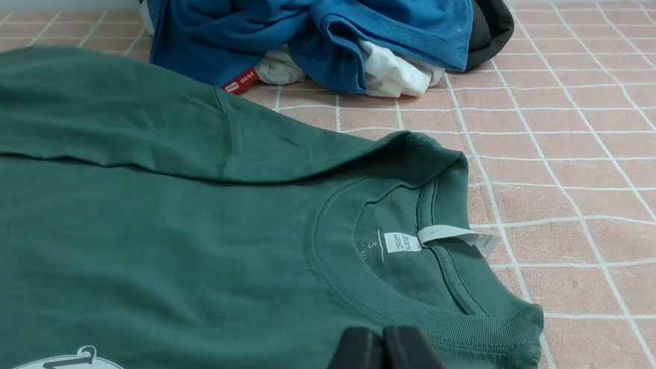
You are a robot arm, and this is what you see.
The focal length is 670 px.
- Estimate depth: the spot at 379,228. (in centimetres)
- 39.1 centimetres.
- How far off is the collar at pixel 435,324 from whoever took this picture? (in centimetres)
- 32.5 centimetres.
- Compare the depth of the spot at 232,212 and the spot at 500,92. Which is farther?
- The spot at 500,92.
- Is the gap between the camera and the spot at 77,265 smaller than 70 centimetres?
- Yes.
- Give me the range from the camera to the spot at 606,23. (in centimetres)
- 70.7 centimetres.
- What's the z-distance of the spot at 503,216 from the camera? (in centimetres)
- 40.9 centimetres.
